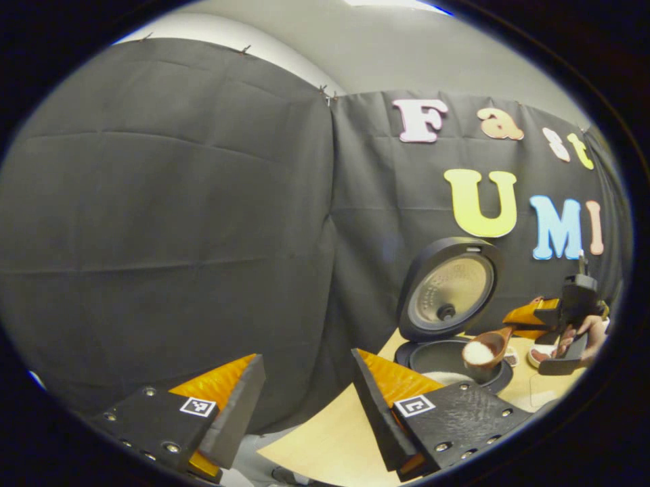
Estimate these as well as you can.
Depth-wise, the point at (432, 182) or the point at (334, 189): which comes first?
The point at (432, 182).
Tell me the distance from the viewpoint to the point at (486, 266). In millimetres, please.
Approximately 370 mm.
I need the depth offset of the point at (385, 101) relative to the point at (183, 245), please. In millimetres, please.
Approximately 440 mm.
Depth of the point at (382, 302) from the viewer? In millimetres, please.
Approximately 932 mm.
Estimate the distance that separates the point at (334, 189) and the point at (382, 302). In millimetres, please.
Approximately 646 mm.
